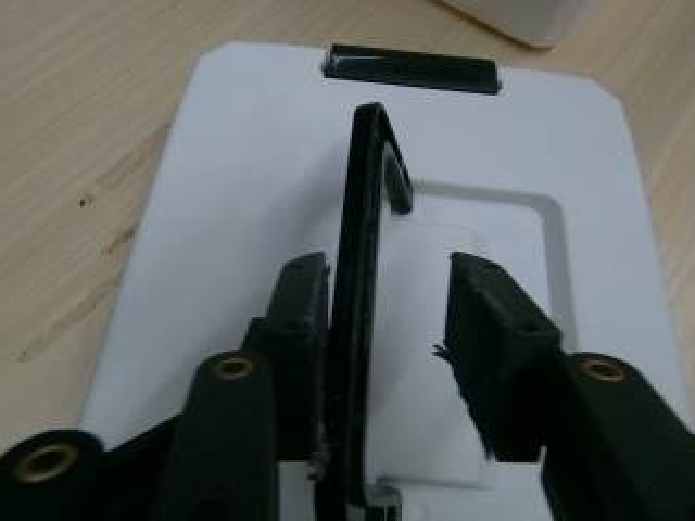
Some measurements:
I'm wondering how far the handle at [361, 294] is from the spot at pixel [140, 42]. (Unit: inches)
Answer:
7.9 inches.
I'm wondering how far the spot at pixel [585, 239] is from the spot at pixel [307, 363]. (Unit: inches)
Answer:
4.9 inches.
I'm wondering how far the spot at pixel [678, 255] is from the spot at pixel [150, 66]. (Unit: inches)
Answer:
9.6 inches.
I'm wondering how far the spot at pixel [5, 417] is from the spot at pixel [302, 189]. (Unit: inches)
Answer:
4.9 inches.
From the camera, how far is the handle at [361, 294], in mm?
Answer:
93 millimeters.
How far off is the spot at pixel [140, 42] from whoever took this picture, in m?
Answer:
0.224 meters.
